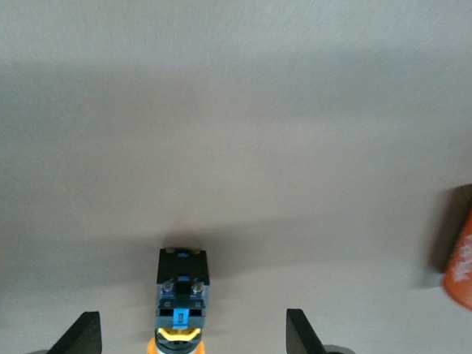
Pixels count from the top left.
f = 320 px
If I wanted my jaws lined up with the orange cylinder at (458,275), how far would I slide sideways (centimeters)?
right: 17.4 cm
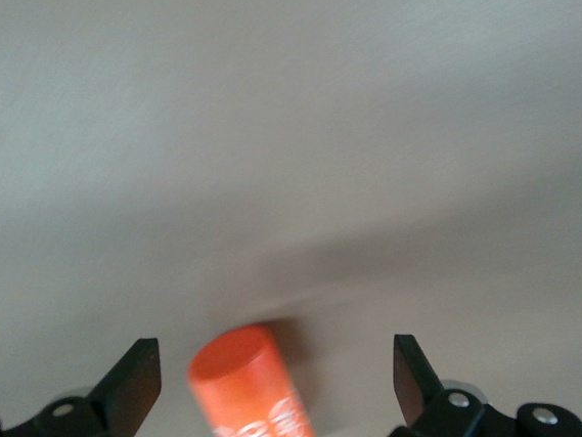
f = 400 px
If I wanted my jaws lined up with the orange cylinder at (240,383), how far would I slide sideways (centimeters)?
left: 2.2 cm
